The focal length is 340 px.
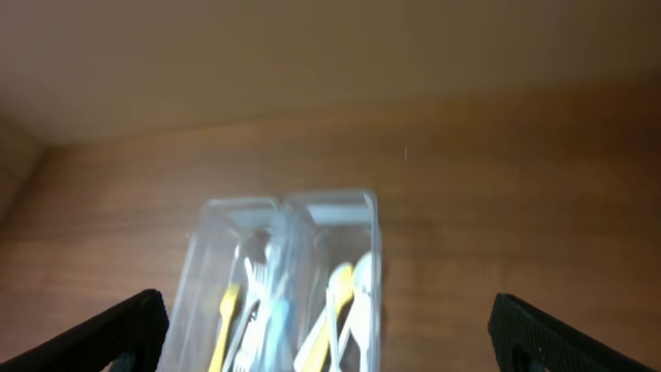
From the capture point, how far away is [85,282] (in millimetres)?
633

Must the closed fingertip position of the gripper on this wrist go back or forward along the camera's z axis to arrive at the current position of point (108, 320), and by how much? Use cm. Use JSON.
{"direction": "back", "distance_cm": 2.3}

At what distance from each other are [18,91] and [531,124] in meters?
1.03

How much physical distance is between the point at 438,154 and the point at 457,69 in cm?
13.9

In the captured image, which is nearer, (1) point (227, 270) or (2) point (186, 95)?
(1) point (227, 270)

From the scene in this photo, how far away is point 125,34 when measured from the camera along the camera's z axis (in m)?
0.56

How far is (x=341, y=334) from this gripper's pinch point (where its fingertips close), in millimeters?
397

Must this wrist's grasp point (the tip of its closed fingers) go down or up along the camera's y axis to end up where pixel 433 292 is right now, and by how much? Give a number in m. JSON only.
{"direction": "down", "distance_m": 0.111}

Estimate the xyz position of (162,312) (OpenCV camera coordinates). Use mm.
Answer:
(-47, 36, 94)

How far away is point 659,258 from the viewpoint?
39.7 cm

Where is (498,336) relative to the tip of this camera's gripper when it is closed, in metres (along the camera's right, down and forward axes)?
(0.047, 0.007, -0.003)

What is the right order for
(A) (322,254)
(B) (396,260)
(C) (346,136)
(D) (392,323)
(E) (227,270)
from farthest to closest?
(C) (346,136), (E) (227,270), (A) (322,254), (B) (396,260), (D) (392,323)

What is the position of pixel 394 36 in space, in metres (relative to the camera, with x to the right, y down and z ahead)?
(0.100, -0.222, 0.500)

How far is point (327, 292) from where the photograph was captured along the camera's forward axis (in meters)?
0.49

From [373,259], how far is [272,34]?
0.38 m

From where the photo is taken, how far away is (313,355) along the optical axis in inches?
17.57

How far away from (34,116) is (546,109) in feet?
3.61

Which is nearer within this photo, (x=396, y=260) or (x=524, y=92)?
(x=396, y=260)

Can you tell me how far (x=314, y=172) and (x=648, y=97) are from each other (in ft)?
1.71

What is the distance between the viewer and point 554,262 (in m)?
0.43

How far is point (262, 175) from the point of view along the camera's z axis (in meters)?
0.63

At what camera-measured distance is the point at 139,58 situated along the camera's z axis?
0.60 meters

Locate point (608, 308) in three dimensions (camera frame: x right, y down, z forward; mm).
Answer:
(328, 144, 387)

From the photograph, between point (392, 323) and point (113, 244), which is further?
point (113, 244)

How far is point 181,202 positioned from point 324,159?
0.30m

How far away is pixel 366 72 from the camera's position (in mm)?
567

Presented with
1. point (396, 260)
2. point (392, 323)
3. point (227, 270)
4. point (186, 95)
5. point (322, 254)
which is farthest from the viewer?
point (186, 95)
